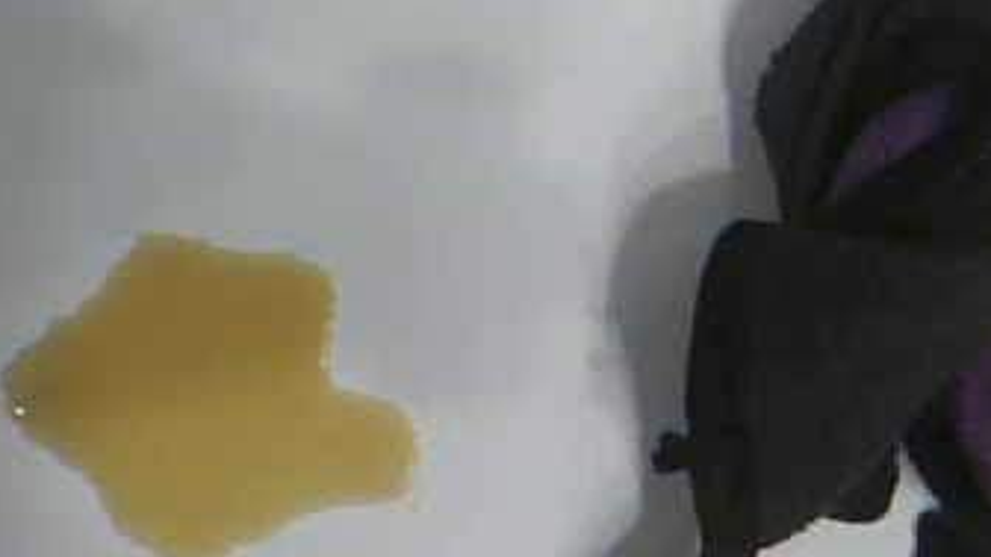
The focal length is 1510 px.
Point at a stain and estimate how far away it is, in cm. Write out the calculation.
Position in the image: (184, 393)
Edges: (105, 280), (323, 509)
Size in the image = sqrt((323 - 105)**2 + (509 - 280)**2) = 316 px
Real size ~ 5.9 cm
Depth = focal length * real size / size in the image = 1510 * 5.9 / 316 = 28.2 cm
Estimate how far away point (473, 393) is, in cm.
26.8
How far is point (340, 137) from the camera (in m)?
0.270
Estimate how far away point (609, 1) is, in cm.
25.6
